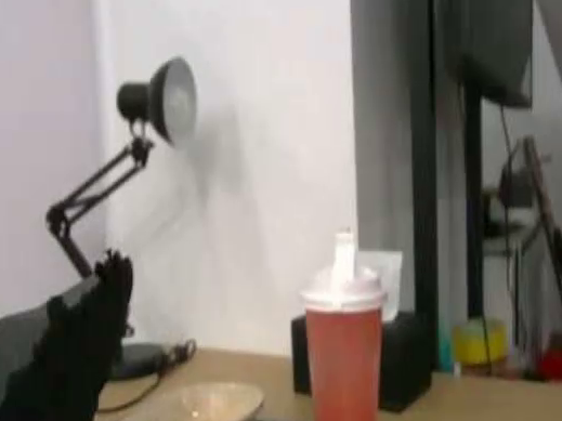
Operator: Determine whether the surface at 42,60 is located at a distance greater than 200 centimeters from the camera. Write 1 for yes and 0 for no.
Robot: 0
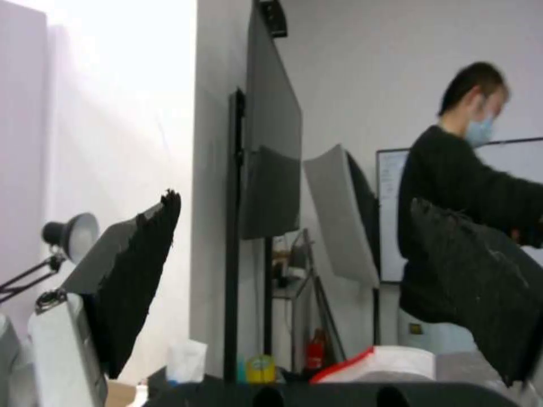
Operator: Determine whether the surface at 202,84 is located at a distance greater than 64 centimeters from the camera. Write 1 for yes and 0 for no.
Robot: 1
